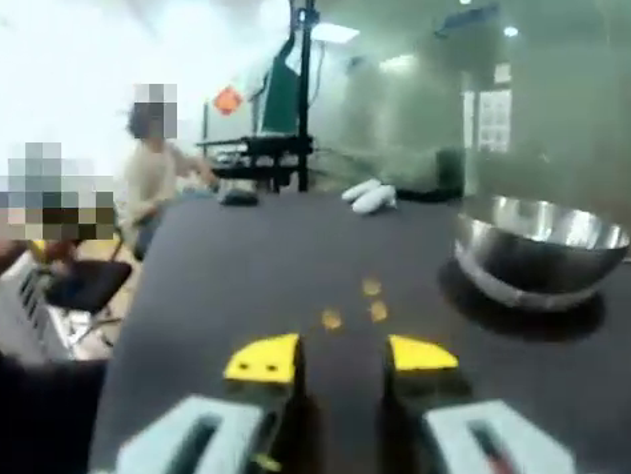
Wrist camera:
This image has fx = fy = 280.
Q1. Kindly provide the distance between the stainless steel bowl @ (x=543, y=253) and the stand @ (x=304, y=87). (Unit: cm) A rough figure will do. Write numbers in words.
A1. ninety-five centimetres

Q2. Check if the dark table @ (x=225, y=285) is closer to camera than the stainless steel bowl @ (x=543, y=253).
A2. no

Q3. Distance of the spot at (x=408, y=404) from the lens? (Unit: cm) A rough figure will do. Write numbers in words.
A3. six centimetres

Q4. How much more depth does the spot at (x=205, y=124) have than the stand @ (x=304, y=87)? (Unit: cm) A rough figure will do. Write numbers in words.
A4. two hundred twelve centimetres

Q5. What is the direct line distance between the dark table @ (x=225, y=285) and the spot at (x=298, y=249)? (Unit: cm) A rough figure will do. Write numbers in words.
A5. thirteen centimetres

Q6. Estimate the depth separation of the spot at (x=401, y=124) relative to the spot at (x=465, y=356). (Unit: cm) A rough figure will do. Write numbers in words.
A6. seventy-two centimetres

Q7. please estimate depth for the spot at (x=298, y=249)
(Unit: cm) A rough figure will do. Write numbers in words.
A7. thirty-nine centimetres

